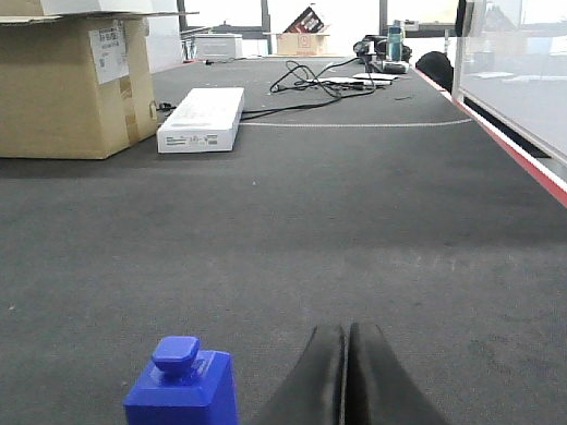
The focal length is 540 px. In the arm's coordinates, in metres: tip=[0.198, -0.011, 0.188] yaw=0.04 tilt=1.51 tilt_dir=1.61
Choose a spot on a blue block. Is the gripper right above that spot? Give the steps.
Blue block: pixel (181, 401)
Where the gripper would land: (348, 363)
Error right in the image ≈ -0.080 m
Error up in the image ≈ 0.117 m (measured parallel to the ground, though from here the point appears below the landing spot)
Image right, in the arm's axes = (cos(yaw), sin(yaw)) = (cos(0.04), sin(0.04)) = (0.999, 0.040)
Image up, in the arm's axes = (-sin(yaw), cos(yaw)) = (-0.040, 0.999)
Move = error right * image right + error up * image up = -0.080 * (0.999, 0.040) + 0.117 * (-0.040, 0.999) = (-0.085, 0.114) m
Goal = tip + move = (0.198, -0.011) + (-0.085, 0.114) = (0.113, 0.103) m
Distance to move = sqrt((-0.085)^2 + 0.114^2) = 0.142 m
Lined up (within 0.02 m)? 0.142 >= 0.02, so no
